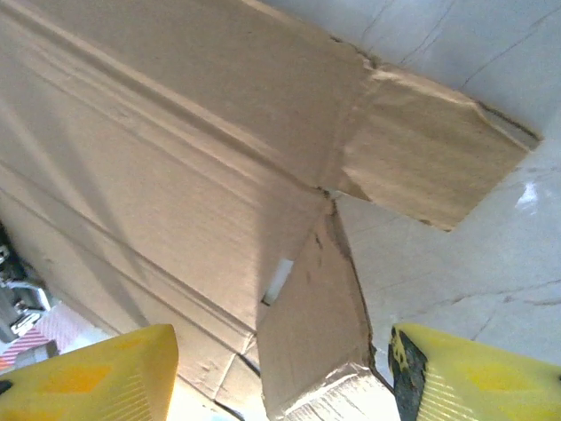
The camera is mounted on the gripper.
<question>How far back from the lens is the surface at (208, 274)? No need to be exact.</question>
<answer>~23 centimeters.</answer>
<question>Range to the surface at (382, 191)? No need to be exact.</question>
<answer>~13 centimeters.</answer>
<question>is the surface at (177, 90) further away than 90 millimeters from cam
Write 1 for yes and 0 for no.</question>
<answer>1</answer>
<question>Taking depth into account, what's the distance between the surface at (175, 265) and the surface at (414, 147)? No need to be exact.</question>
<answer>~19 centimeters.</answer>
